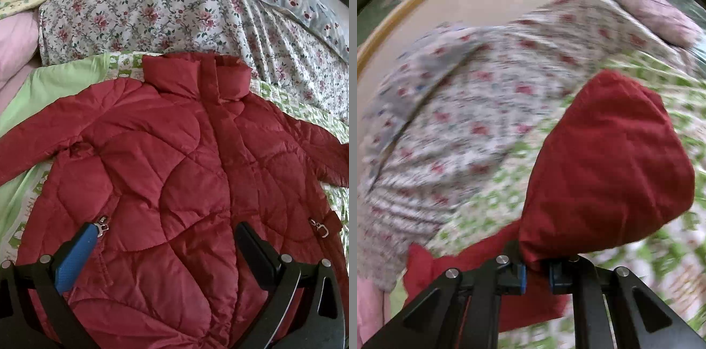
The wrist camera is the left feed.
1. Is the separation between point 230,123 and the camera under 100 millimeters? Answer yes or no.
no
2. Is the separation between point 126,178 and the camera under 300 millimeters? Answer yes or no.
yes
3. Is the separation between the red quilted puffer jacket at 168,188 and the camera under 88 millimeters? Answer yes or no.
no
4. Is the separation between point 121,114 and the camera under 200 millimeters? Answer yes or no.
no
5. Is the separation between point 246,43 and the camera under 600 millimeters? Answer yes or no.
yes
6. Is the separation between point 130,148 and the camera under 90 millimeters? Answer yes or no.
no
